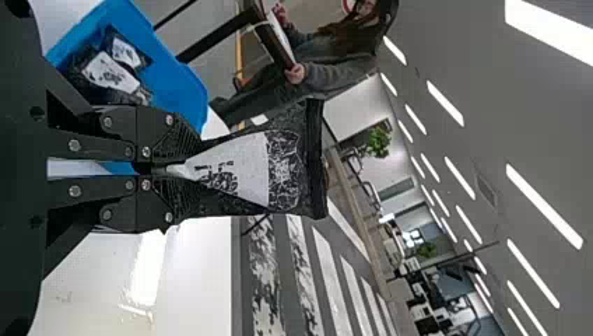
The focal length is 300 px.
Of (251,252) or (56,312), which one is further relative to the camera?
(251,252)

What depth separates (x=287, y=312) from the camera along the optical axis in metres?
2.300

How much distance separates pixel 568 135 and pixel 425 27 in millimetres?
2626

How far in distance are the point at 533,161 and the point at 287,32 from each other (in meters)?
3.312

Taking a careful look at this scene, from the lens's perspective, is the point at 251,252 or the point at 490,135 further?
the point at 490,135

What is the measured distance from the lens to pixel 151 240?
1.424 feet

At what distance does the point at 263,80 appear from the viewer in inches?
63.07

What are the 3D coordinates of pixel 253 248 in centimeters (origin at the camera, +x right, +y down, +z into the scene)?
(-35.7, 62.4, 231.9)

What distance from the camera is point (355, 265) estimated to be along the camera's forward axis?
5198 millimetres

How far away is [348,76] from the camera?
156.9 centimetres

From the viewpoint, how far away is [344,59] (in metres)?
1.606

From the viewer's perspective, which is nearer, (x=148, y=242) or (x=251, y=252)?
(x=148, y=242)

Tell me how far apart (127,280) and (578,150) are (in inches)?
141.74

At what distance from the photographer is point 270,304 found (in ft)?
7.056

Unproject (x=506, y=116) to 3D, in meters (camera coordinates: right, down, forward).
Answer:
(2.448, -0.592, 3.573)

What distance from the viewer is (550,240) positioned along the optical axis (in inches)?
150.61

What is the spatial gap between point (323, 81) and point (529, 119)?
2.862 m
